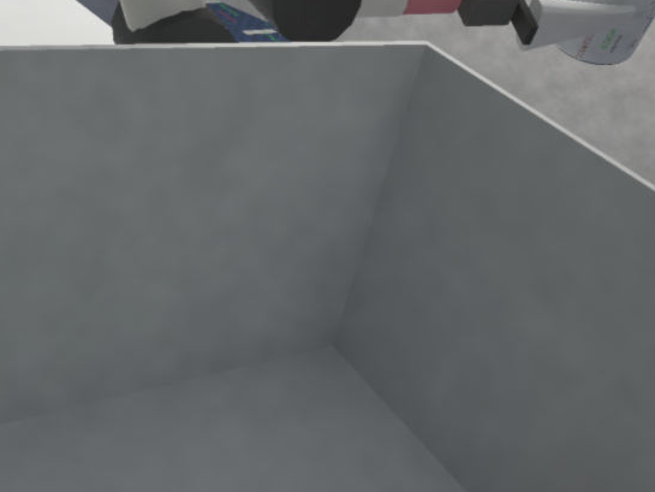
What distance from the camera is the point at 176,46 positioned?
446 millimetres

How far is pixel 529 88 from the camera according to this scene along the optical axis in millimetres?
2793

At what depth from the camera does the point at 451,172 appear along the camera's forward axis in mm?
537

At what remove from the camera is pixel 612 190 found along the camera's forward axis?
0.454m

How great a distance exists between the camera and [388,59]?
529mm

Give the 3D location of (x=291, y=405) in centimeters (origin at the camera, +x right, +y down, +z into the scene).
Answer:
(-2.2, 9.7, 58.7)

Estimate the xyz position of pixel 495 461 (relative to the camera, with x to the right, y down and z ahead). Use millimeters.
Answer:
(93, 118, 540)

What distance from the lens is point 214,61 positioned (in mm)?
462

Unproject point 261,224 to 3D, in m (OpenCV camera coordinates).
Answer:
(-0.038, -0.012, 0.544)

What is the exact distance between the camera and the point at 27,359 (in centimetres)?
49.9

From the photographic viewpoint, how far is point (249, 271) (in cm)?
56.0

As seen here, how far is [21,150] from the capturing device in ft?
1.403
